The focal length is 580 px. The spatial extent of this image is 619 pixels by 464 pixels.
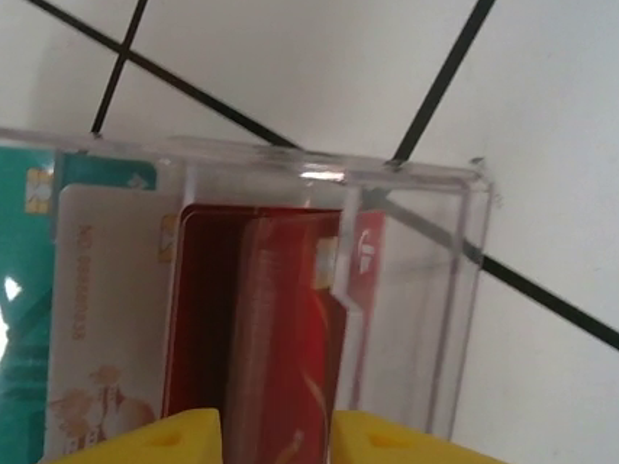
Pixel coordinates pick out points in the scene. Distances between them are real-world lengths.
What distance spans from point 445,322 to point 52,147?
4.09 inches

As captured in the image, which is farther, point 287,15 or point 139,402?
point 287,15

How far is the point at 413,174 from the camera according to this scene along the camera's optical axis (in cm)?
14.4

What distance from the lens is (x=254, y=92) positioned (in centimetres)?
16.5

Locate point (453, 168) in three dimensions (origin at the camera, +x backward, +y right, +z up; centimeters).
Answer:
(-14.3, 3.5, 1.6)

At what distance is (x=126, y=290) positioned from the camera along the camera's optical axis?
4.99 inches

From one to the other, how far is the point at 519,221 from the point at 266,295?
2.49 inches

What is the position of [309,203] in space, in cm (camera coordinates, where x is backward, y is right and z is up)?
(-11.9, 0.0, 0.6)

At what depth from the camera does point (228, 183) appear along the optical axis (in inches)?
4.76

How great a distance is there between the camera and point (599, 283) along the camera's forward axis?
132 millimetres

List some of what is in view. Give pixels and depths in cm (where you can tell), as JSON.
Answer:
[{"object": "red card", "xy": [292, 369], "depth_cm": 12.0}, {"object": "clear tray", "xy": [422, 312]}]

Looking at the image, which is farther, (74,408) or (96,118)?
(96,118)

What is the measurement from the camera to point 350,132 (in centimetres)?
15.4

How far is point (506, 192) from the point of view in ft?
0.455

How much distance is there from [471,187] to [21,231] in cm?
10.9

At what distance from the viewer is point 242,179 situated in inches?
4.78

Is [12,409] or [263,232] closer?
[263,232]

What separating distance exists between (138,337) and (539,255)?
9.4 centimetres
